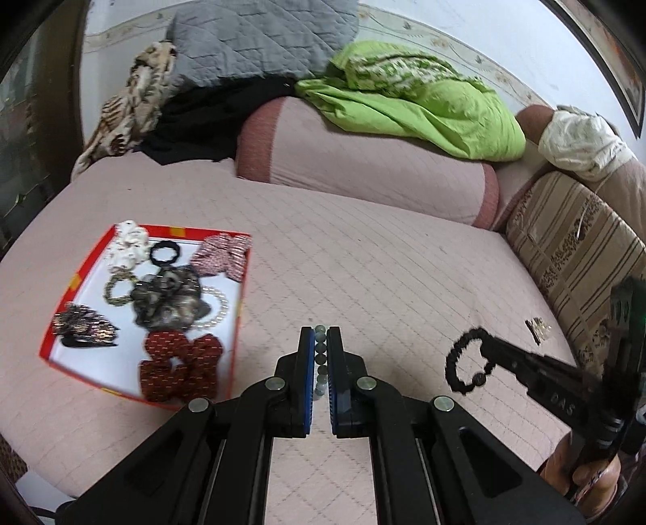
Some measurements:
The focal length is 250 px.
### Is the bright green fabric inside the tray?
No, it is lying on the cushions at the back.

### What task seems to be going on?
Bracelets and hair accessories seem to be getting sorted into a tray.

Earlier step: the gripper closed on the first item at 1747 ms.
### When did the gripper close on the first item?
At 1747 ms

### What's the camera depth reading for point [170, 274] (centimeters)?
about 24.1 cm

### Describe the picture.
A gripper holds a string of pale beads over a quilted beige surface, with a red-edged tray of hair accessories on the left, a second gripper holding a black beaded band on the right, and cushions and fabrics behind.

